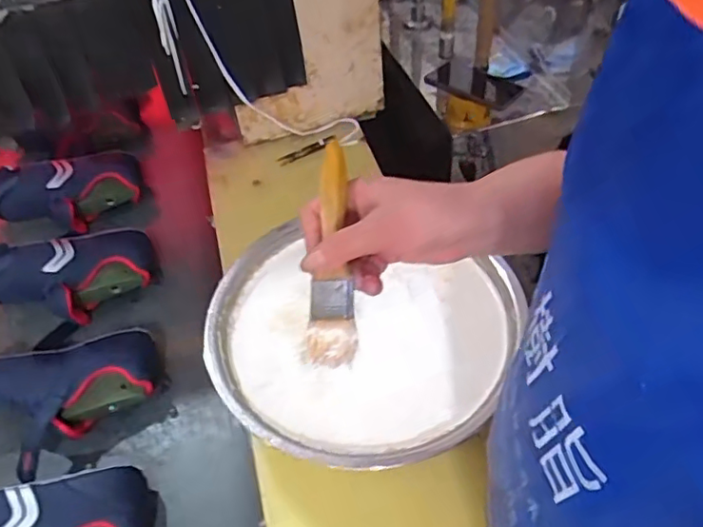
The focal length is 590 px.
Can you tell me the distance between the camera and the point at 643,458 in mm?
214

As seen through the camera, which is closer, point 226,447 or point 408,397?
point 408,397

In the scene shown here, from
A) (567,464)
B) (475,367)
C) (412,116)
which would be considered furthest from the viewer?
(412,116)

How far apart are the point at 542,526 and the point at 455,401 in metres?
0.31

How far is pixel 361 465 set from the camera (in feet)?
1.79

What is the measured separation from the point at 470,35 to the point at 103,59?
80.6cm

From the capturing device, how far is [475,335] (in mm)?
639

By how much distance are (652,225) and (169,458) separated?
0.63 m

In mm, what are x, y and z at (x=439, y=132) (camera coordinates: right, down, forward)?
(194, -288, 1309)

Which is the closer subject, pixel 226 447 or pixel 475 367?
pixel 475 367

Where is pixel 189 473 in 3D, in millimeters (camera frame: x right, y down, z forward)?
(-189, 245, 686)

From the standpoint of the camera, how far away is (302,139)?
1.01 meters

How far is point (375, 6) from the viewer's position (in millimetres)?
897

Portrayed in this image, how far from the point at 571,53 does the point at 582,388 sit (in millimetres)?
1079

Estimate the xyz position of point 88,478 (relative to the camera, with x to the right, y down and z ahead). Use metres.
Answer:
(-0.278, 0.227, 0.617)

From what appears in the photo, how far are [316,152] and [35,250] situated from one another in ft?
1.49

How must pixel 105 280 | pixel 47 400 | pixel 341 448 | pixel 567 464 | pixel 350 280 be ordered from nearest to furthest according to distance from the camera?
pixel 567 464 < pixel 350 280 < pixel 341 448 < pixel 47 400 < pixel 105 280

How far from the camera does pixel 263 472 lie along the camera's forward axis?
59.6 centimetres

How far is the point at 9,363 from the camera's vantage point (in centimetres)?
70.5

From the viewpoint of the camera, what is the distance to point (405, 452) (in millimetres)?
547

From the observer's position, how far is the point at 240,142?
1.02 m

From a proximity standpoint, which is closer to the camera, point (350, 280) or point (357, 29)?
point (350, 280)

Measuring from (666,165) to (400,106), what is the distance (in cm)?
104.0
